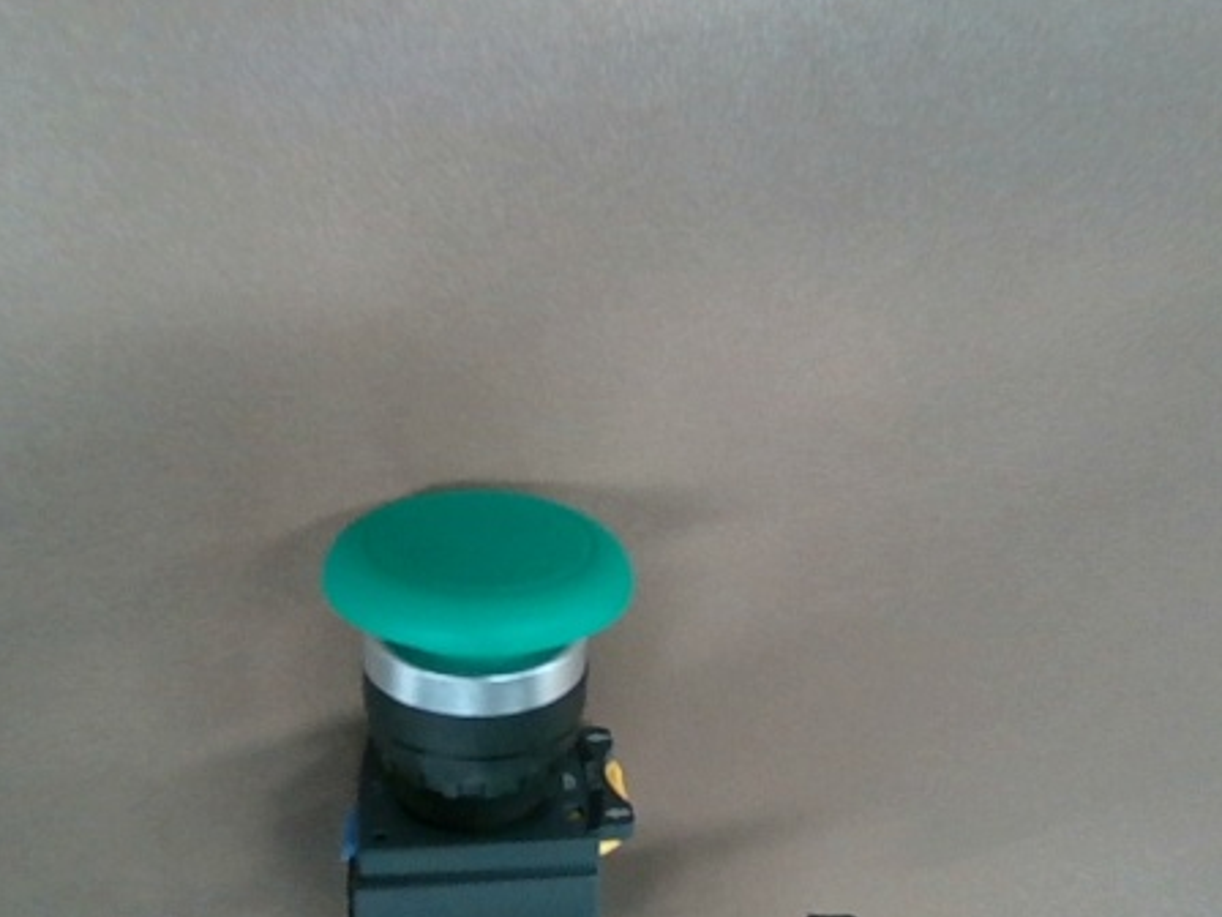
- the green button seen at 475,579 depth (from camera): 5.0 in
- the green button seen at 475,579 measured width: 1.5 in
